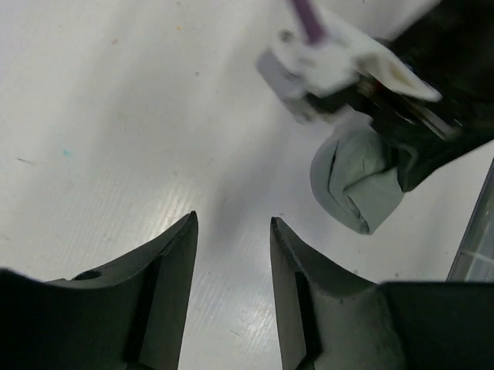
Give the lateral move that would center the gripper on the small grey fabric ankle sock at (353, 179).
Right by 10.1 centimetres

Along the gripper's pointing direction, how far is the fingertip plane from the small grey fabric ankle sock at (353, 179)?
About 9.6 centimetres

